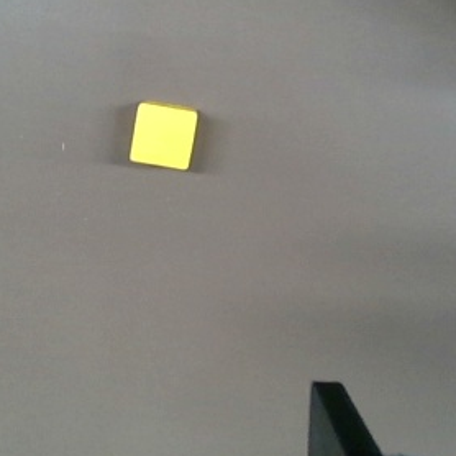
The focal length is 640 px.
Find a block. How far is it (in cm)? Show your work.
Location: (164, 135)
Edge pixels: (158, 165), (168, 105)
Size in pixels = √((168 − 158)² + (165 − 105)²) = 61 px
Actual size ≈ 5.1 cm
Distance = focal length × actual size ÷ size in pixels = 640 × 5.1 ÷ 61 = 53.5 cm
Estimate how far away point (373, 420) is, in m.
0.610
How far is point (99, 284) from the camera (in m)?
0.600
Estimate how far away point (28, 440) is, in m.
0.626
